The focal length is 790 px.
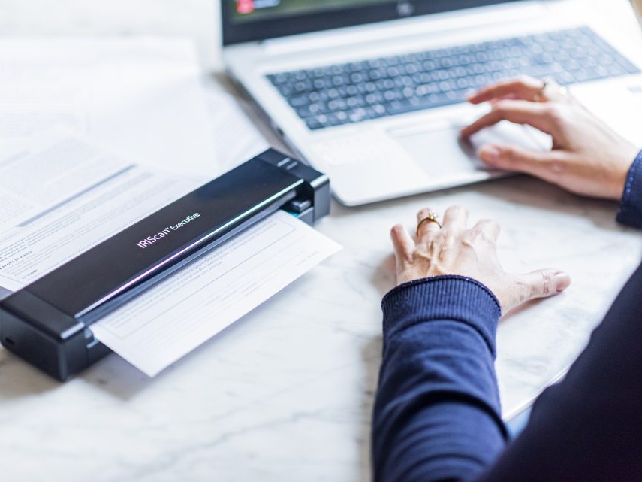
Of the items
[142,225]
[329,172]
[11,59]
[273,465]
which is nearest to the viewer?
[273,465]

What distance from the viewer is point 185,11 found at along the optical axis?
1242 mm

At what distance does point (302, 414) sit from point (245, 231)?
8.4 inches

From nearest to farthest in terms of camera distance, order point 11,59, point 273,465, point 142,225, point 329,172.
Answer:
point 273,465 → point 142,225 → point 329,172 → point 11,59

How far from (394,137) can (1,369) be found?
0.53 meters

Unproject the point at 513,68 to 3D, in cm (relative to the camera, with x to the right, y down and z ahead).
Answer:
(27, -24, 110)

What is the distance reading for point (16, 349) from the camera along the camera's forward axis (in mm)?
659

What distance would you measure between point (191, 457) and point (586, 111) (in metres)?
0.65

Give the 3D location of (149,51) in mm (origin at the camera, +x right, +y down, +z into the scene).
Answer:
(-245, -271, 1122)

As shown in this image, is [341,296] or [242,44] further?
[242,44]

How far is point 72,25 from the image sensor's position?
117cm

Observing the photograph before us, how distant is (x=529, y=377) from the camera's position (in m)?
0.69

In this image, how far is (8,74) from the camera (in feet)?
3.38

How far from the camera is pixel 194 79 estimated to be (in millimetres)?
1072

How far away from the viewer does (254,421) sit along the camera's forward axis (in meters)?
0.63

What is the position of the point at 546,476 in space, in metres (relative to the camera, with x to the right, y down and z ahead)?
(0.14, 0.14, 0.48)

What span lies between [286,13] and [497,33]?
0.32 meters

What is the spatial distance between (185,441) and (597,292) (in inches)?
17.2

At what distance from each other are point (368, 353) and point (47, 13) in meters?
0.80

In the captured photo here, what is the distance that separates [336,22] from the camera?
1102 millimetres

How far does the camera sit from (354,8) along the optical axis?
1.11 metres

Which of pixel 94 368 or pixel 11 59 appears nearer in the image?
pixel 94 368

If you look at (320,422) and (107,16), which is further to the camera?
(107,16)
